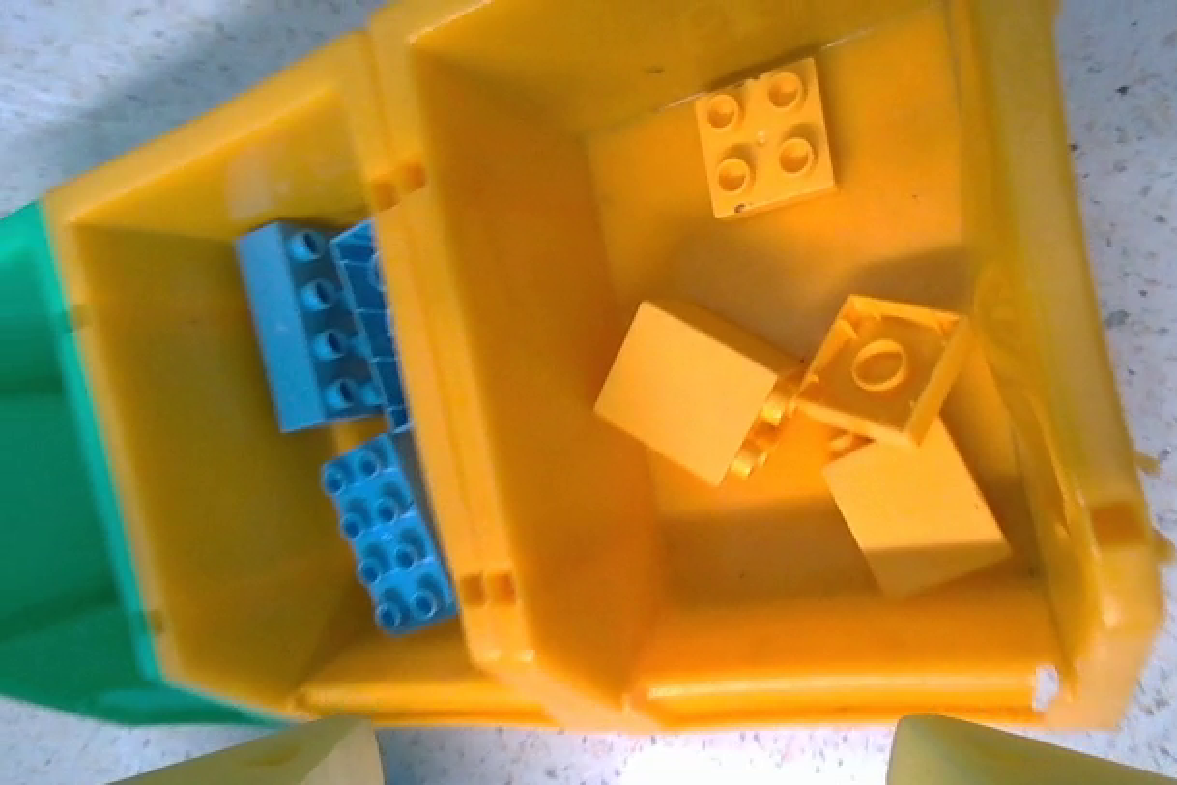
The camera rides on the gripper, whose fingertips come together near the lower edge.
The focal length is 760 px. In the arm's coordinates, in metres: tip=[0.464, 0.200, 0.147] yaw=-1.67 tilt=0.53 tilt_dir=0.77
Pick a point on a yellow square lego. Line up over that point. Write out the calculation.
Yellow square lego: at (698, 387)
Spot straight below the gripper: (819, 541)
Error right in the picture ≈ -0.023 m
Error up in the picture ≈ 0.043 m
Picture right, in the arm's axes = (cos(yaw), sin(yaw)) = (cos(-1.67), sin(-1.67)) = (-0.099, -0.995)
Picture up, in the arm's axes = (-sin(yaw), cos(yaw)) = (0.995, -0.099)
Move = error right × picture right + error up × picture up = -0.023 × (-0.099, -0.995) + 0.043 × (0.995, -0.099) = (0.045, 0.019) m
Goal = tip + move = (0.464, 0.200) + (0.045, 0.019) = (0.509, 0.219) m
Length of the move = √(0.045² + 0.019²) = 0.049 m
Lined up before moving (within 0.02 m)? 0.049 ≥ 0.02, so no
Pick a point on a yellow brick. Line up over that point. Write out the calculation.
Yellow brick: at (917, 513)
Spot straight below the gripper: (819, 541)
Error right in the picture ≈ 0.026 m
Error up in the picture ≈ 0.012 m
Picture right, in the arm's axes = (cos(yaw), sin(yaw)) = (cos(-1.67), sin(-1.67)) = (-0.099, -0.995)
Picture up, in the arm's axes = (-sin(yaw), cos(yaw)) = (0.995, -0.099)
Move = error right × picture right + error up × picture up = 0.026 × (-0.099, -0.995) + 0.012 × (0.995, -0.099) = (0.009, -0.027) m
Goal = tip + move = (0.464, 0.200) + (0.009, -0.027) = (0.473, 0.173) m
Length of the move = √(0.009² + (-0.027)²) = 0.028 m
Lined up before moving (within 0.02 m)? 0.028 ≥ 0.02, so no
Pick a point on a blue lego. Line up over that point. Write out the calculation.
Blue lego: at (319, 377)
Spot straight below the gripper: (819, 541)
Error right in the picture ≈ -0.149 m
Error up in the picture ≈ 0.046 m
Picture right, in the arm's axes = (cos(yaw), sin(yaw)) = (cos(-1.67), sin(-1.67)) = (-0.099, -0.995)
Picture up, in the arm's axes = (-sin(yaw), cos(yaw)) = (0.995, -0.099)
Move = error right × picture right + error up × picture up = -0.149 × (-0.099, -0.995) + 0.046 × (0.995, -0.099) = (0.061, 0.144) m
Goal = tip + move = (0.464, 0.200) + (0.061, 0.144) = (0.525, 0.344) m
Length of the move = √(0.061² + 0.144²) = 0.156 m
Lined up before moving (within 0.02 m)? 0.156 ≥ 0.02, so no
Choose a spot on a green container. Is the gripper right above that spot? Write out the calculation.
Green container: at (74, 642)
Spot straight below the gripper: (819, 541)
Error right in the picture ≈ -0.280 m
Error up in the picture ≈ -0.056 m
Picture right, in the arm's axes = (cos(yaw), sin(yaw)) = (cos(-1.67), sin(-1.67)) = (-0.099, -0.995)
Picture up, in the arm's axes = (-sin(yaw), cos(yaw)) = (0.995, -0.099)
Move = error right × picture right + error up × picture up = -0.280 × (-0.099, -0.995) + (-0.056) × (0.995, -0.099) = (-0.028, 0.284) m
Goal = tip + move = (0.464, 0.200) + (-0.028, 0.284) = (0.436, 0.484) m
Length of the move = √((-0.028)² + 0.284²) = 0.285 m
Lined up (within 0.02 m)? 0.285 ≥ 0.02, so no
